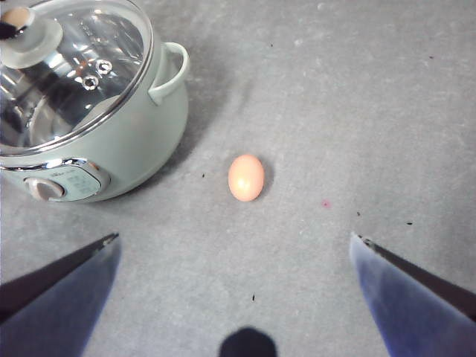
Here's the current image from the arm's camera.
The in-plane displacement between the gripper axis and the lid at (76, 56) amounts to 0.215 m left and 0.061 m up.
The lateral offset of the egg at (247, 171) from the gripper fingertips is 0.005 m right.
Moving straight along its axis, the tool tip reaches the level of the egg at (247, 171) after 0.246 m.
The axial distance from the jaws to the lid at (76, 56) is 0.349 m.
